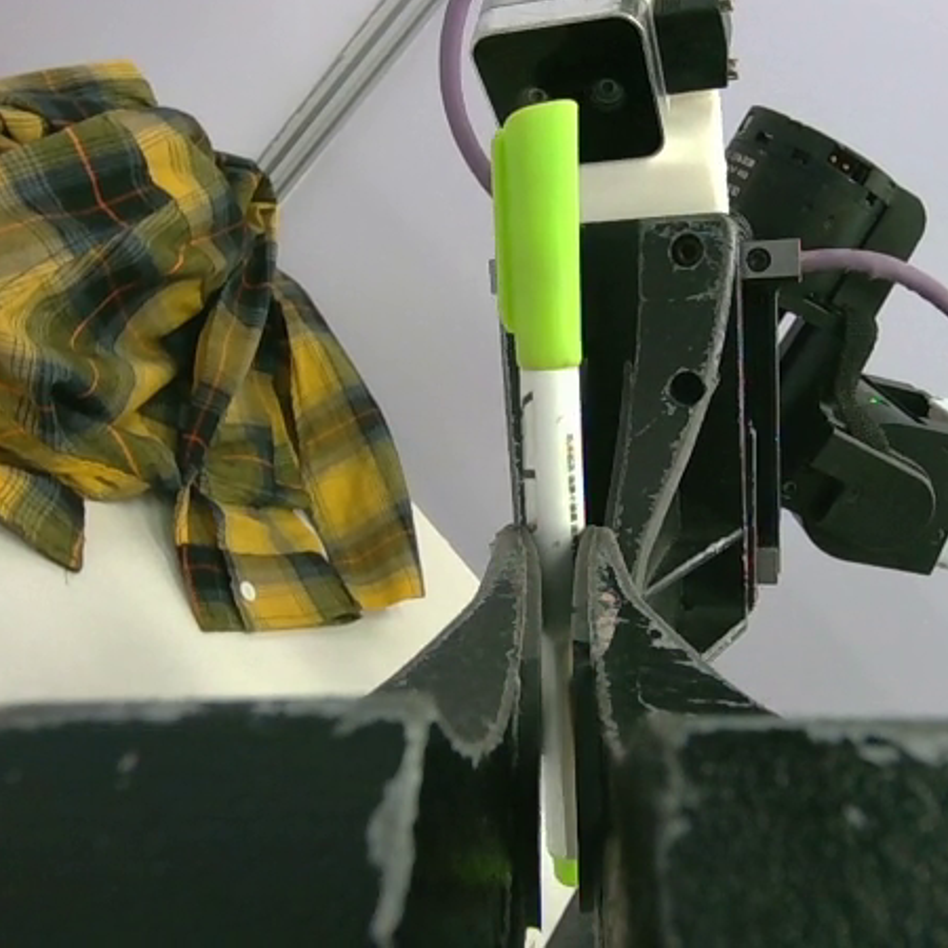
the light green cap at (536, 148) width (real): 1.3 centimetres
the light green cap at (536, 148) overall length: 4.0 centimetres
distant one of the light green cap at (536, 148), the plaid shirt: the plaid shirt
